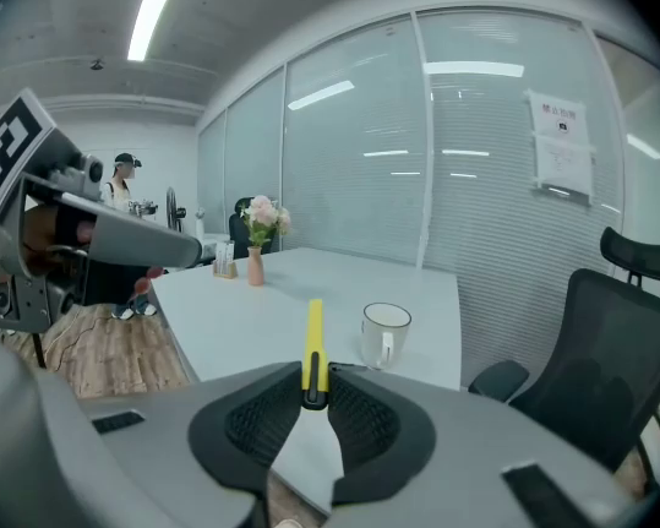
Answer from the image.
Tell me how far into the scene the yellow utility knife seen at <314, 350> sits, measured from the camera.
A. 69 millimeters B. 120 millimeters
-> B
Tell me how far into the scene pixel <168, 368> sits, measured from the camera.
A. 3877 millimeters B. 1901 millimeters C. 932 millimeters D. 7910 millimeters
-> C
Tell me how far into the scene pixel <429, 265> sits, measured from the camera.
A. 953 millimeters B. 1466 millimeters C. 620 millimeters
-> A
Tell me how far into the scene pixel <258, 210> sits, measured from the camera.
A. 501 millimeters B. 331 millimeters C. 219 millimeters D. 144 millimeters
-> A
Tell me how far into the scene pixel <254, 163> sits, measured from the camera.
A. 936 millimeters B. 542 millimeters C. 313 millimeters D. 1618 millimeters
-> D
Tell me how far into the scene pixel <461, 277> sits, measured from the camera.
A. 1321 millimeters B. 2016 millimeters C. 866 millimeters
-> C
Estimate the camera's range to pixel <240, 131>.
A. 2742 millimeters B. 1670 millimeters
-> B
